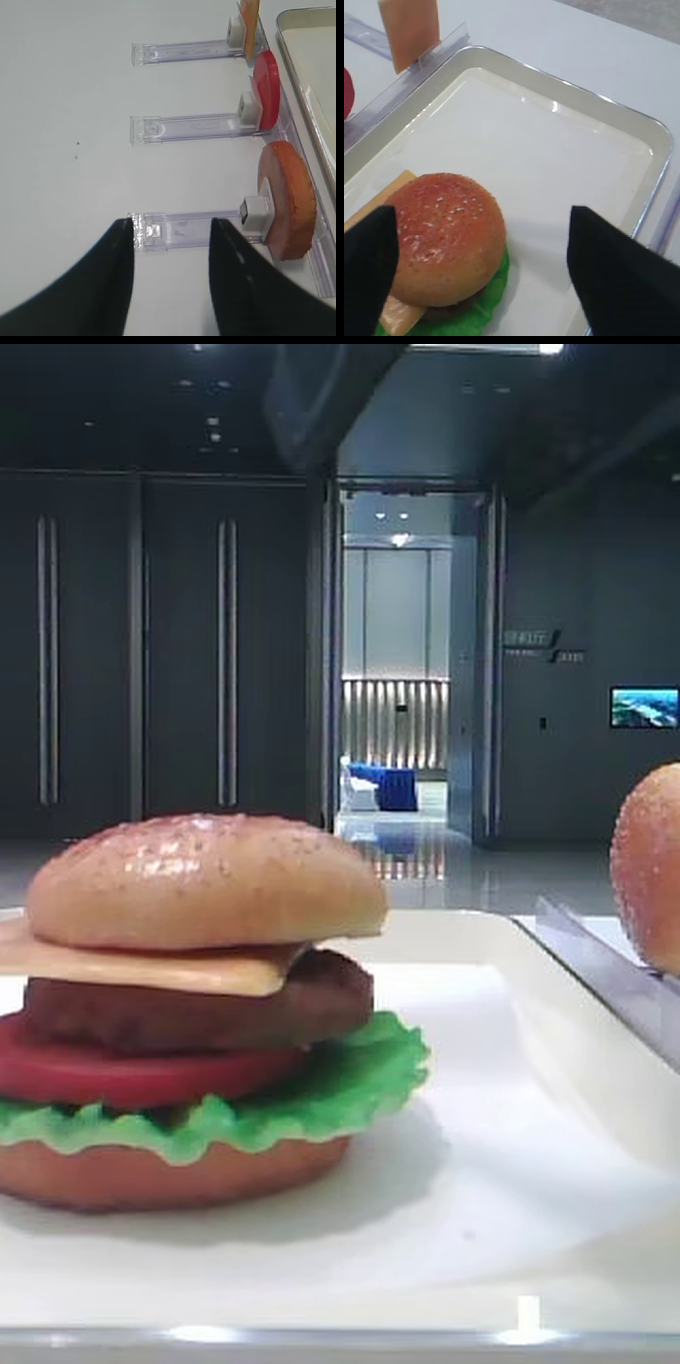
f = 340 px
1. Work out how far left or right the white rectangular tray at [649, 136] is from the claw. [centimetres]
right: 16.9
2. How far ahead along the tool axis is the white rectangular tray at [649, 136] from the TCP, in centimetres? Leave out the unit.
22.4
